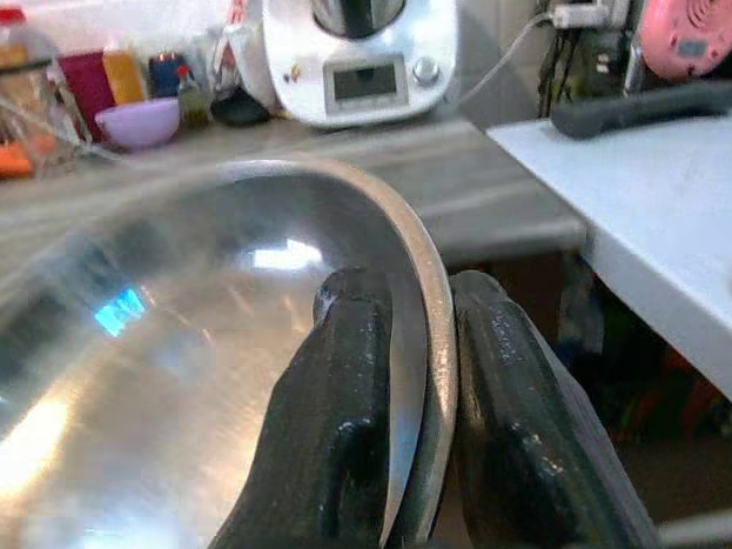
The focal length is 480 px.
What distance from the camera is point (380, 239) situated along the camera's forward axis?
0.131 meters

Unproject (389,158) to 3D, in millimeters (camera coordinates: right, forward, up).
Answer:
(28, 557, 137)

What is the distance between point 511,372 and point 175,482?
4.45 inches

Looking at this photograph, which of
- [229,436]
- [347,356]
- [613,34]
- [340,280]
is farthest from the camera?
[613,34]

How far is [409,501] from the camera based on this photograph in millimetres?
68

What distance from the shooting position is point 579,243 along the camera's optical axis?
1.142 feet

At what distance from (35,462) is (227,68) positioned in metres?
0.830

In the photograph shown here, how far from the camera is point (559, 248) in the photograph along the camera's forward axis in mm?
350

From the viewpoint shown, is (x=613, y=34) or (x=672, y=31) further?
(x=613, y=34)

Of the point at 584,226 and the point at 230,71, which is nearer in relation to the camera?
the point at 584,226

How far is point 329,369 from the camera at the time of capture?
0.216 feet

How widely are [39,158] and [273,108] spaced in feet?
1.239

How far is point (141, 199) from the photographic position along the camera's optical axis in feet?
0.585

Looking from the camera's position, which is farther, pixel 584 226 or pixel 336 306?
pixel 584 226

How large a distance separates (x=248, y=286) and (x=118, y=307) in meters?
0.052

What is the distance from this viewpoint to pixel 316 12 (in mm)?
703

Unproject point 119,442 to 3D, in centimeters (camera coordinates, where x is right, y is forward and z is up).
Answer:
(-8.0, 15.4, -5.4)

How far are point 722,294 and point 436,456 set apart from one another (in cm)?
26.4

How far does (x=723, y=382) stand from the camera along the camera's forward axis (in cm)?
24.7

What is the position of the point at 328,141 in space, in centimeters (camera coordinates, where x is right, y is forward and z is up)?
(-5.2, 65.7, 18.5)

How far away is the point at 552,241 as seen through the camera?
0.348m

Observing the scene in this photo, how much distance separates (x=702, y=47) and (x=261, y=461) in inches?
28.76

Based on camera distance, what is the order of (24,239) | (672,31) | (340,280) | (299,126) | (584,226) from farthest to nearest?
(299,126) > (672,31) > (24,239) > (584,226) > (340,280)
